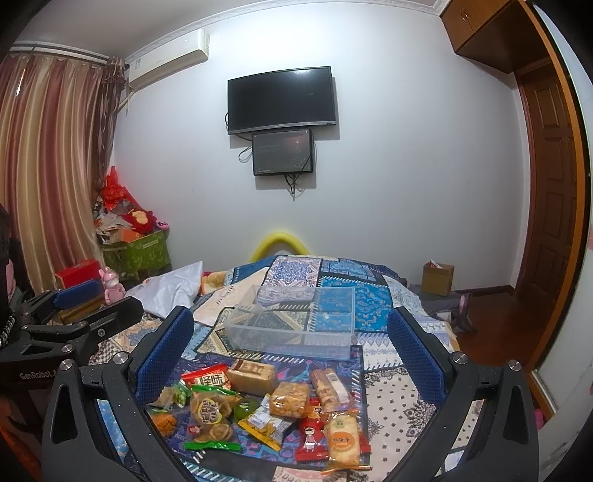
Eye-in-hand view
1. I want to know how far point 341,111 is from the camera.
Approximately 130.1 cm
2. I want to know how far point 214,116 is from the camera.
Approximately 144.4 cm
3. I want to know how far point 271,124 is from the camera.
Approximately 132.7 cm
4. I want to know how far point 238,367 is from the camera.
Approximately 33.3 cm
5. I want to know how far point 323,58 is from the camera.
Approximately 119.5 cm
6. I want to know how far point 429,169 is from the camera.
Approximately 130.1 cm
